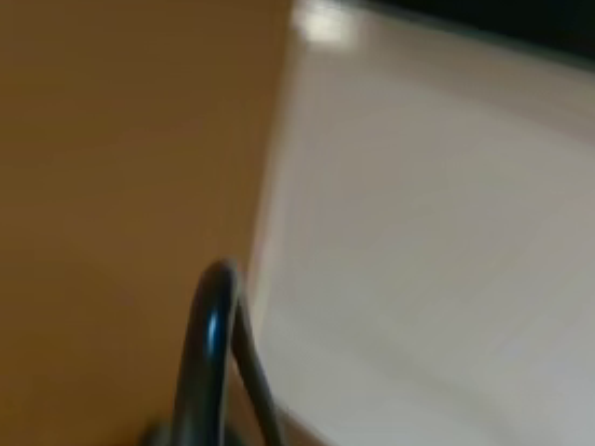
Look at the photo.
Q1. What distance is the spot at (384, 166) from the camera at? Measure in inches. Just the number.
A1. 22.3

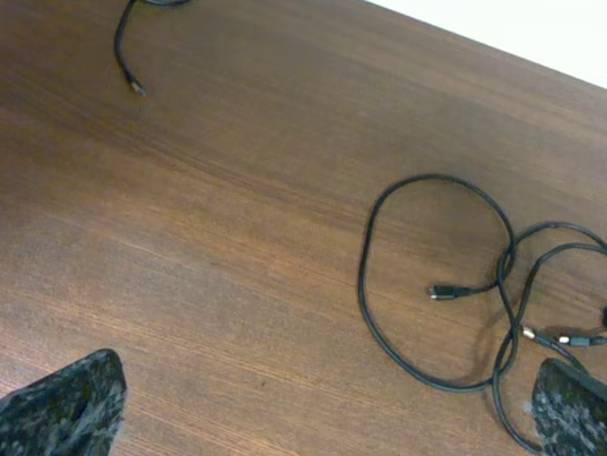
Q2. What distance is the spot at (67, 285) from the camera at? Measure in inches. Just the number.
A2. 15.9

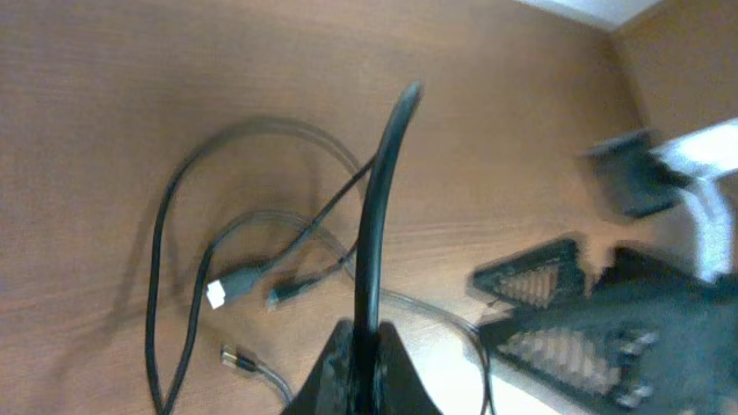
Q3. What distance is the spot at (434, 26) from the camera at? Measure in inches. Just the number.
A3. 20.8

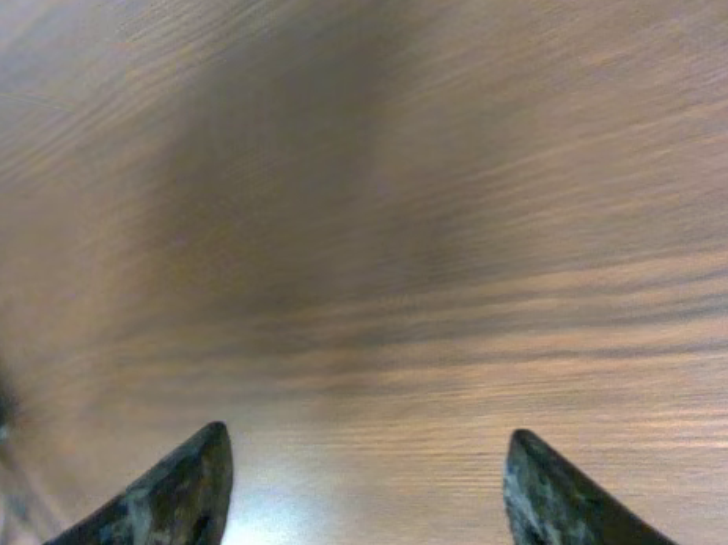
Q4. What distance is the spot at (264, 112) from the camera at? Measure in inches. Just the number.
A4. 9.3

